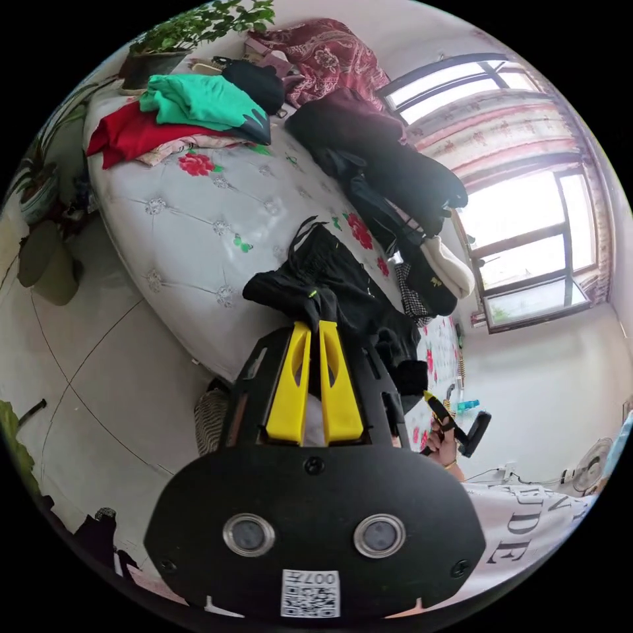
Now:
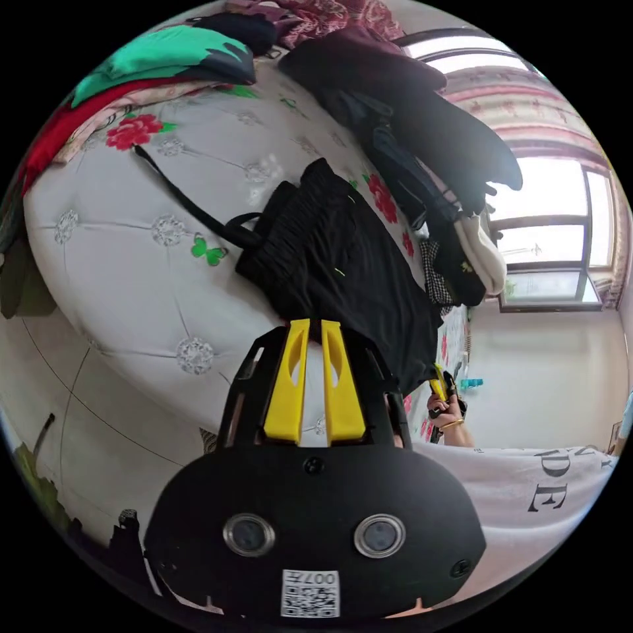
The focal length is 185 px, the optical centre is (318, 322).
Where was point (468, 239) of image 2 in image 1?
[433, 257]
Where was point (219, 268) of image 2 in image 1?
[247, 256]
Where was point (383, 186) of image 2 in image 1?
[360, 221]
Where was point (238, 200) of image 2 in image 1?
[261, 222]
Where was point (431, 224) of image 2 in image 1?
[402, 250]
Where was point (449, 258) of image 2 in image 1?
[420, 276]
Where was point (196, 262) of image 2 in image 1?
[235, 248]
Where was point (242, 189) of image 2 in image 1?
[263, 216]
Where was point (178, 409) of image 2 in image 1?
[207, 327]
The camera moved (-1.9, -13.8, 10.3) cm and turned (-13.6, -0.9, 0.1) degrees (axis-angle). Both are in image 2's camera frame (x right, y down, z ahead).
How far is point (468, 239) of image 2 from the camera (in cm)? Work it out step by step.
Match in image 1: (433, 257)
Lens distortion: too large to triangulate
Depth ≈ 46.3 cm
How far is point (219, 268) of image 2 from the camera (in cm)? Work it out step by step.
Match in image 1: (247, 256)
Lens distortion: too large to triangulate
Depth ≈ 17.8 cm
